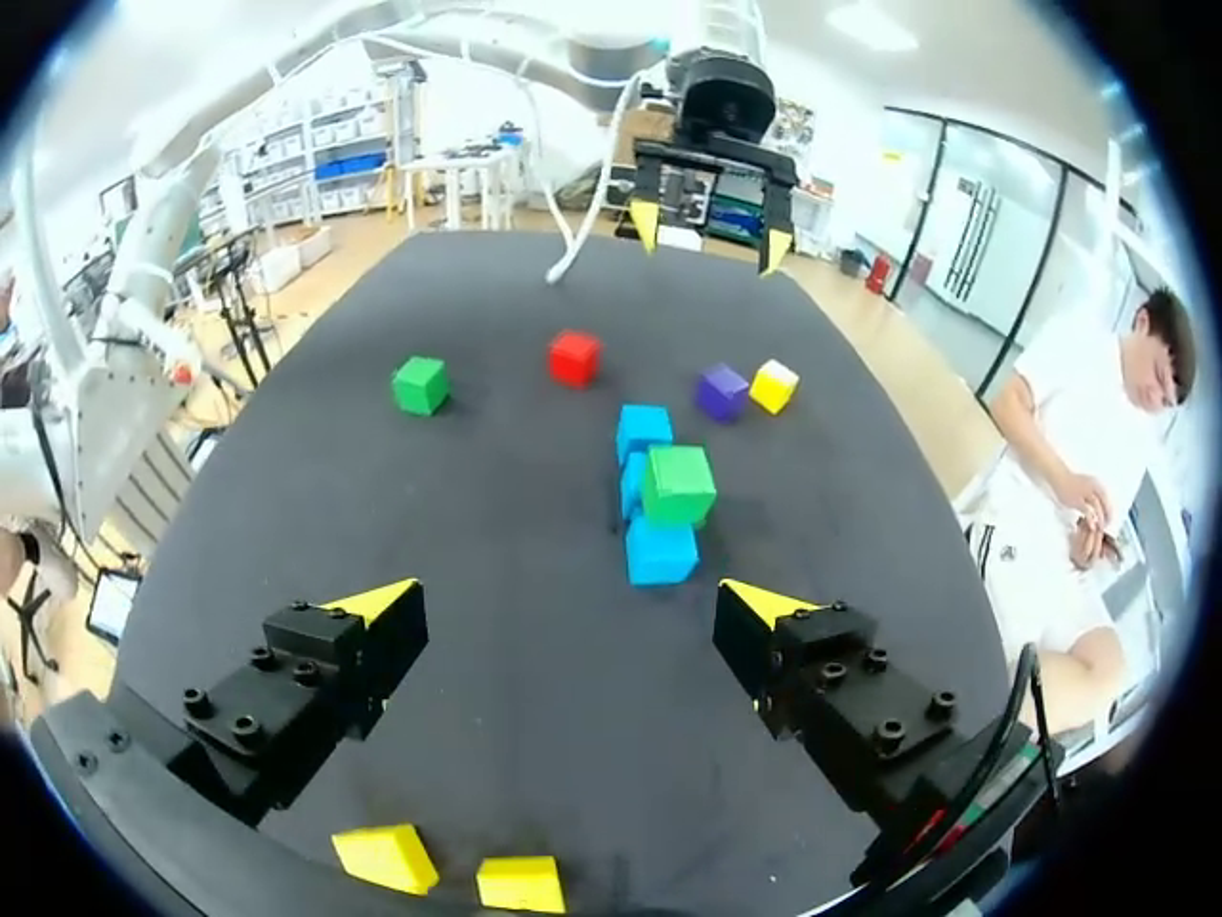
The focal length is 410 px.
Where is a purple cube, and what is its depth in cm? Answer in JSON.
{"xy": [718, 390], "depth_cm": 29.9}
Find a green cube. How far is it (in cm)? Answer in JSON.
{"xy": [676, 491], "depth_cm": 18.3}
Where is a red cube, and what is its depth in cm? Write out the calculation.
Location: (575, 352)
Edge pixels: (570, 384), (577, 333)
Apparent span = √((577 - 570)² + (384 - 333)²) = 51 px
Real span ≈ 4.2 cm
Depth = focal length · real span / apparent span = 410 · 4.2 / 51 = 33.8 cm
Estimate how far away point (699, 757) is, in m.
0.14
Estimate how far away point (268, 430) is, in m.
0.26
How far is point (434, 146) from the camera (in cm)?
309.6
